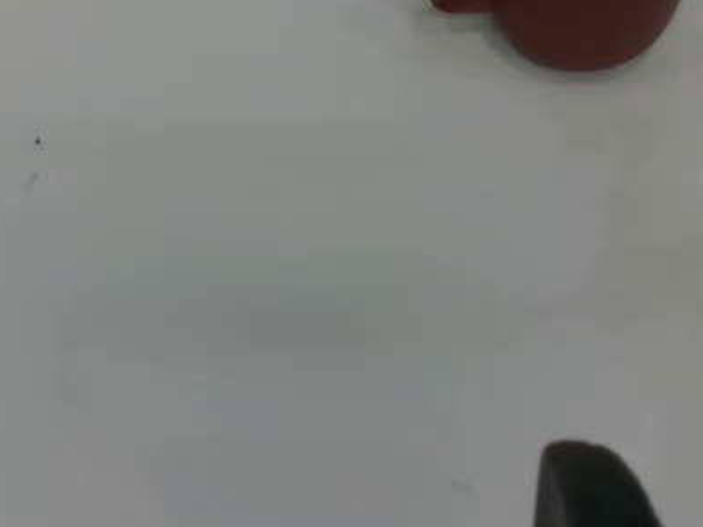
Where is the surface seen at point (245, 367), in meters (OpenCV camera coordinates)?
(-0.048, 0.048, 0.498)

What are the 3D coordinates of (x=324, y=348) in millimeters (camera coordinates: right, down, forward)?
(-12, 39, 504)

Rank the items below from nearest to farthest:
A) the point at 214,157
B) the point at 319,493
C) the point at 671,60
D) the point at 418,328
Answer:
the point at 319,493, the point at 418,328, the point at 214,157, the point at 671,60

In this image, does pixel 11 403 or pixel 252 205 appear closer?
pixel 11 403

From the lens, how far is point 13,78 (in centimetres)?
56.4

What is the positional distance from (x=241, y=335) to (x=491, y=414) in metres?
0.118

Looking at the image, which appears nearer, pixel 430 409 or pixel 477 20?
pixel 430 409

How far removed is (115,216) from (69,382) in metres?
0.087

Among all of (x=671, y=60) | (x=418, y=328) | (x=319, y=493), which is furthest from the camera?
(x=671, y=60)

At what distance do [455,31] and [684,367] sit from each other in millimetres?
211

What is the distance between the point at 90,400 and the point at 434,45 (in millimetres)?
256

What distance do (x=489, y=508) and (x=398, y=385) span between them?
0.066m

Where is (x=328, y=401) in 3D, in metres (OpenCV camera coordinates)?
(-0.010, 0.062, 0.493)

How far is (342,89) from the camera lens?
0.569 m

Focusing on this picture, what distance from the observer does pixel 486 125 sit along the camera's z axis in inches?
22.15

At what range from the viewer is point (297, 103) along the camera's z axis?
564mm

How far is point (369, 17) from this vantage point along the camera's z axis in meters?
0.591

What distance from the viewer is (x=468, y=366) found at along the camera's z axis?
0.503 meters

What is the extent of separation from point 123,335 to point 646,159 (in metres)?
0.270

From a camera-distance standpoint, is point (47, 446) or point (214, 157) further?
point (214, 157)

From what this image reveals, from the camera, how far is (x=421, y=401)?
0.495 m

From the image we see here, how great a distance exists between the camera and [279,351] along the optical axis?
19.78 inches

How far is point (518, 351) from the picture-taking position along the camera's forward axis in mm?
507
